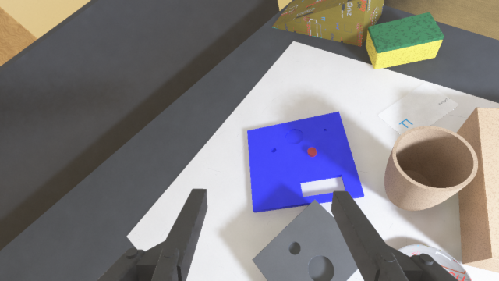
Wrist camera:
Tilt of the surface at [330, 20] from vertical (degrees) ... 0
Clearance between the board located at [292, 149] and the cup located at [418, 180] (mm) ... 24
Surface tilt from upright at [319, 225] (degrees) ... 90
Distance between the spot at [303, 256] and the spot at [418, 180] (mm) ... 165
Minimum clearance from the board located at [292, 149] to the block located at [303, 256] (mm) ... 6
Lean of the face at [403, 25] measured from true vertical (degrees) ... 90
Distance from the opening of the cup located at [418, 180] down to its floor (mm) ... 87
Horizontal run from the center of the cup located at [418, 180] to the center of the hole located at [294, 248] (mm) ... 151
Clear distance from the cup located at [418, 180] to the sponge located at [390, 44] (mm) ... 166
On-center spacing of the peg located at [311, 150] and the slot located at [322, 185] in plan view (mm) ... 49
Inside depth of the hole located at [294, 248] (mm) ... 6
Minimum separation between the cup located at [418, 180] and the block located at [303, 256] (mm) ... 62
